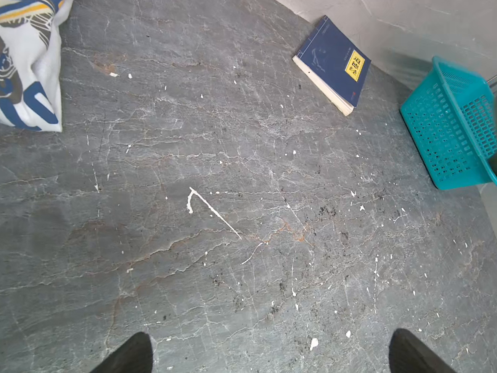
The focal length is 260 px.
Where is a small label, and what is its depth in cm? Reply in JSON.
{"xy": [355, 65], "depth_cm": 49.9}
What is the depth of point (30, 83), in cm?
17.8
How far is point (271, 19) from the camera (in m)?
0.426
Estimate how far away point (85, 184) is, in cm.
20.6
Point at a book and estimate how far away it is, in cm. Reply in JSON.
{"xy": [330, 58], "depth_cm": 46.1}
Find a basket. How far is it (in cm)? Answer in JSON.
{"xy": [446, 111], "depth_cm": 49.1}
